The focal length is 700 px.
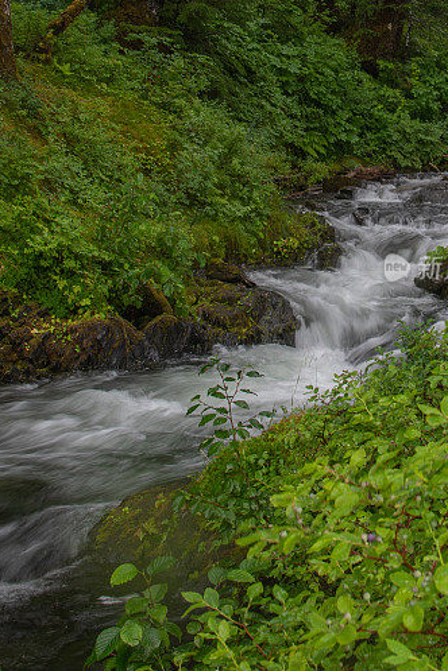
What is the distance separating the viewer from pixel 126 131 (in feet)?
31.4

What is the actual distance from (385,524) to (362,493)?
0.82 ft

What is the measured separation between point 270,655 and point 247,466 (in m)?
1.52

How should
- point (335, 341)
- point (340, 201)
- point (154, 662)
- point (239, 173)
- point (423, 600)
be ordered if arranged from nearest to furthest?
point (423, 600) → point (154, 662) → point (335, 341) → point (239, 173) → point (340, 201)

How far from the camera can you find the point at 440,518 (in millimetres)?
2283

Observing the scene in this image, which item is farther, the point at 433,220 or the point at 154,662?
the point at 433,220

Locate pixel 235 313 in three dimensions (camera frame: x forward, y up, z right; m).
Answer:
(8.20, 0.27, 0.14)

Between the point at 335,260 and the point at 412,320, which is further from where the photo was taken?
the point at 335,260

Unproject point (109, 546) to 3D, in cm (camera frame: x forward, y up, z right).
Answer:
(449, -129, -70)

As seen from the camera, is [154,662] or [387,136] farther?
[387,136]

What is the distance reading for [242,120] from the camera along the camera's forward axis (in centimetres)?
1260

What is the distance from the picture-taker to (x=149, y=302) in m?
7.98

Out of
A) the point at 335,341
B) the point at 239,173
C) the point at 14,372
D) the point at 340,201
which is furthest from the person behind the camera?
the point at 340,201

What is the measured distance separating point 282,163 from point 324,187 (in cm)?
104

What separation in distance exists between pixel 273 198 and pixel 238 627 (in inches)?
339

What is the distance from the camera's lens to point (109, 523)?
4685 millimetres

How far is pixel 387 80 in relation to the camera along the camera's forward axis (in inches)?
631

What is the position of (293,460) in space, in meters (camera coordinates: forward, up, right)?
(4.00, -0.69, 0.39)

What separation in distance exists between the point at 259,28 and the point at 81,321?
32.2ft

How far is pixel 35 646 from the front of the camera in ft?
12.6

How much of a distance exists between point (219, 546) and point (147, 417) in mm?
2911

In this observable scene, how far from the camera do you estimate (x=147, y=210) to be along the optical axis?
8.18m

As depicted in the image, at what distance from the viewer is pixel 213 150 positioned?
10063 mm
